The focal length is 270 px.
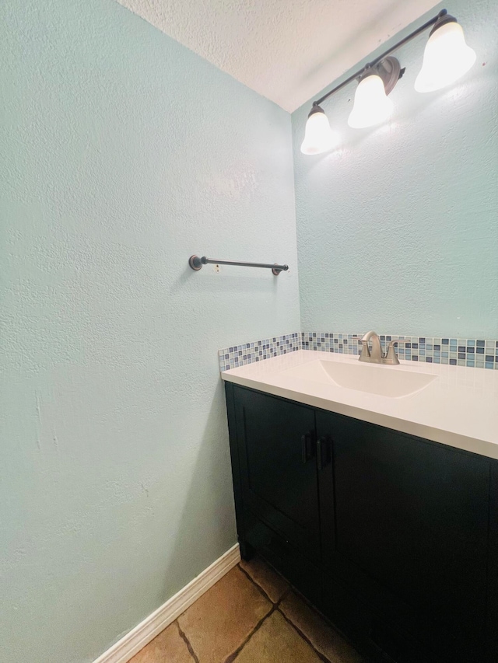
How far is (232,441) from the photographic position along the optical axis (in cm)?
115

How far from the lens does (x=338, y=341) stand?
4.33 ft

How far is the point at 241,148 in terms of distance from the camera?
1155 millimetres

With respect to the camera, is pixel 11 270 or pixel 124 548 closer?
pixel 11 270

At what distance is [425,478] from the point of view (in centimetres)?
60

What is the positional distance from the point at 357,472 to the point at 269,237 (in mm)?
1026

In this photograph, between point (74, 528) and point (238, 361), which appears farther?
point (238, 361)

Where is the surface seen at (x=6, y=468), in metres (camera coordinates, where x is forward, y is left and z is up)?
(0.68, 0.62, -0.35)

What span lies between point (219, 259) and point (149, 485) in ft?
2.90

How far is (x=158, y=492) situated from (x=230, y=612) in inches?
21.6

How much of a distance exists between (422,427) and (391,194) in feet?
3.04

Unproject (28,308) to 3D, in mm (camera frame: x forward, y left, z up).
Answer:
(696, 577, 61)

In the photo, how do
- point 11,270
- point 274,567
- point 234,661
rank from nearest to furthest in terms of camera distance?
point 11,270 → point 234,661 → point 274,567

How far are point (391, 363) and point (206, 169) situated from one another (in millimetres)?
1069

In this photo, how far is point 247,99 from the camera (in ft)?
3.82

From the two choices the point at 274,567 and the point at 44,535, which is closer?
the point at 44,535

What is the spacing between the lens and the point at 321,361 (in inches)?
48.1

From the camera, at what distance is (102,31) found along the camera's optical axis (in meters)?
0.80

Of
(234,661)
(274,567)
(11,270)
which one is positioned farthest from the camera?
(274,567)

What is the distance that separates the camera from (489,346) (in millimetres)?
907

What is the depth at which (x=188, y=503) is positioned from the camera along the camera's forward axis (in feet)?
3.42

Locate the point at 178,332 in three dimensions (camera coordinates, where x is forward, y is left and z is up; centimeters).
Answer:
(99, 26, 0)

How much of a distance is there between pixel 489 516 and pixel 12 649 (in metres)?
1.21
